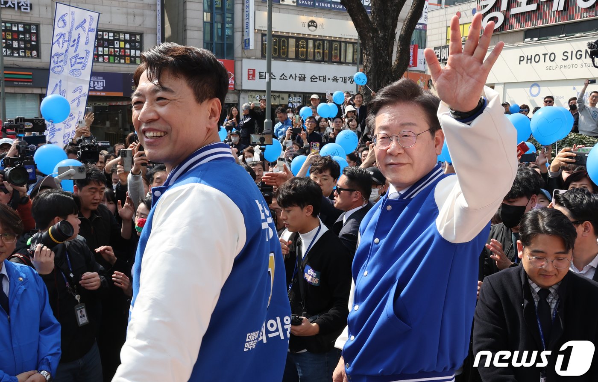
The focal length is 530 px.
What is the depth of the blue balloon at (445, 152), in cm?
611.3
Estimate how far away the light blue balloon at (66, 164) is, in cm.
577.0
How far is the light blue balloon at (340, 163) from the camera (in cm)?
662.1
